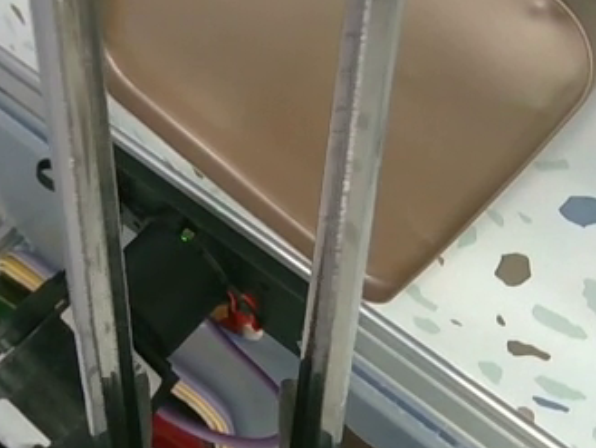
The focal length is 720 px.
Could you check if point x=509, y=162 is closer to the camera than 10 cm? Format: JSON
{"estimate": false}
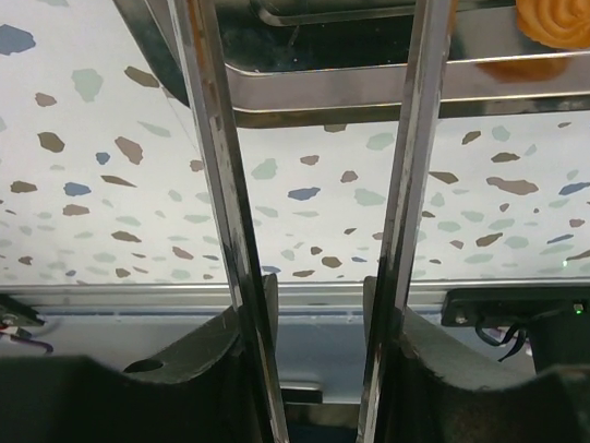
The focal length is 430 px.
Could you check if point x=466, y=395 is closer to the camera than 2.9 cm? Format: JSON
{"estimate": false}
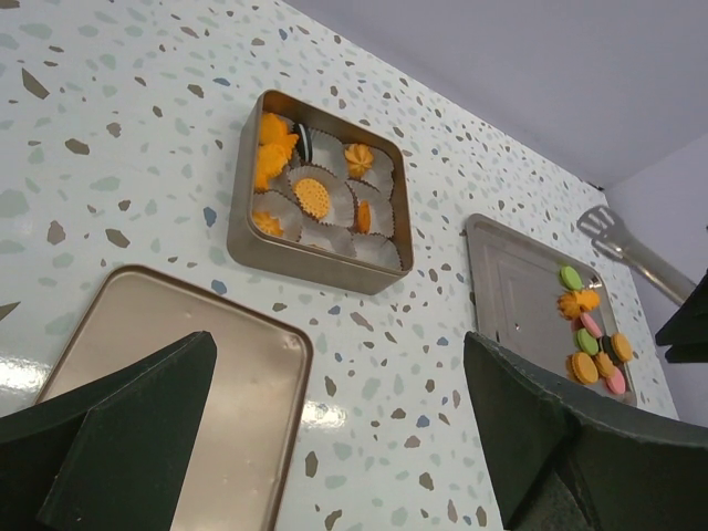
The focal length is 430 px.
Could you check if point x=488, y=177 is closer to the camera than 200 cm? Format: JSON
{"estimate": true}
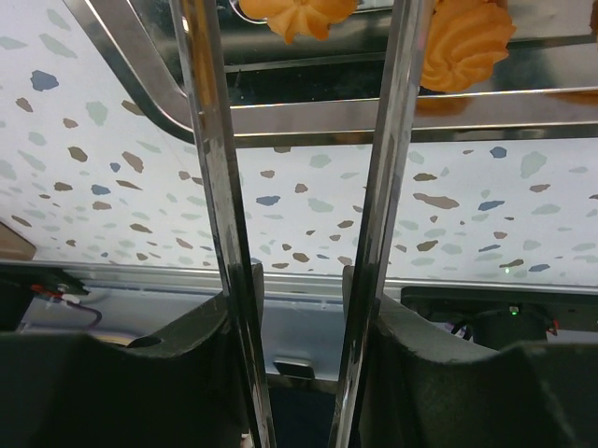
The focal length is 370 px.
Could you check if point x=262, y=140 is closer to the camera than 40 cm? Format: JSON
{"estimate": true}
